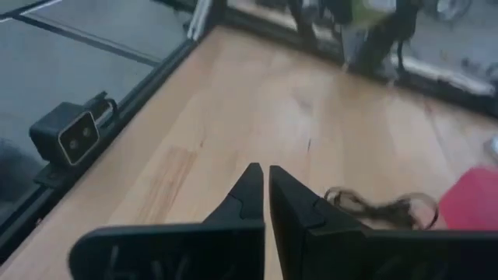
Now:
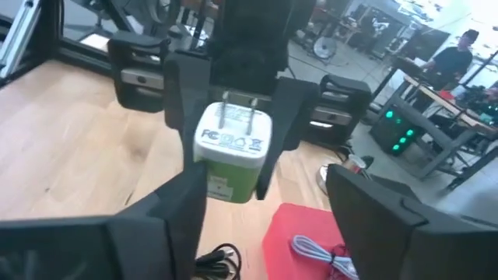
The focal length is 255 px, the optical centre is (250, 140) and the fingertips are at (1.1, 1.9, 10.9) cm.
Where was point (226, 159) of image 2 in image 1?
out of view
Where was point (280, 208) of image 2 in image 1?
[471, 170]
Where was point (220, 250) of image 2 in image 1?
[408, 199]
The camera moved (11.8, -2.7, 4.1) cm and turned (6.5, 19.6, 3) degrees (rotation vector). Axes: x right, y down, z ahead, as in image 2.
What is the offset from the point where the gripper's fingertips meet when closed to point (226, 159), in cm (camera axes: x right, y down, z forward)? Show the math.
In image 1: out of view, so can't triangulate
Estimated depth ≈ 10.9 cm
Right of the camera = (x − centre x) × depth / focal length = (226 − 250) × 10.9 / 255 = -1.0 cm
Down from the camera = (y − centre y) × depth / focal length = (159 − 140) × 10.9 / 255 = 0.8 cm
From the fingertips = (right, down, depth) − fingertips = (-1.0, 0.8, 10.9) − (1.1, 1.9, 10.9) = (-2.1, -1.1, 0.0) cm
Between the fingers? maybe
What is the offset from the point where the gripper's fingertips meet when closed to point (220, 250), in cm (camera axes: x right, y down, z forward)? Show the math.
In image 1: (408, 199)
Lens distortion: small
Corrected for the turn = (408, 199) rotated by (-6.5, -19.6, -3) degrees = (311, 215)
Parallax in x = 311 − 220 = 91 px
Pixels from centre = 311 − 250 = 61 px
Depth = (focal length × move right − pixels from centre × move ahead) / parallax = (255 × 11.8 − 61 × 4.1) / 91 = (3009 − 250.1) / 91 = 2758.9 / 91 = 30.3 cm
Right of the camera = (x − centre x) × depth / focal length = (220 − 250) × 30.3 / 255 = -3.6 cm
Down from the camera = (y − centre y) × depth / focal length = (250 − 140) × 30.3 / 255 = 13.1 cm
From the fingertips = (right, down, depth) − fingertips = (-3.6, 13.1, 30.3) − (1.1, 1.9, 10.9) = (-4.7, 11.2, 19.4) cm
Between the fingers? no
